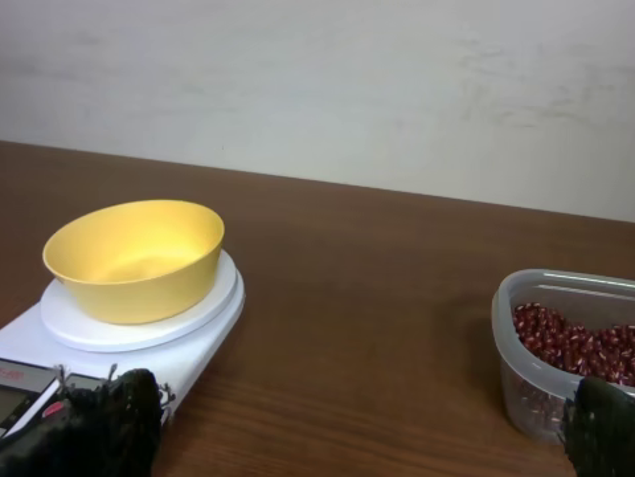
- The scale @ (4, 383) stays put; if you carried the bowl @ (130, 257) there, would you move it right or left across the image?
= left
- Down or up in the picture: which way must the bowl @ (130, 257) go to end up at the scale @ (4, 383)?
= down
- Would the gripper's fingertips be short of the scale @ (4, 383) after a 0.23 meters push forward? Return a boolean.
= false
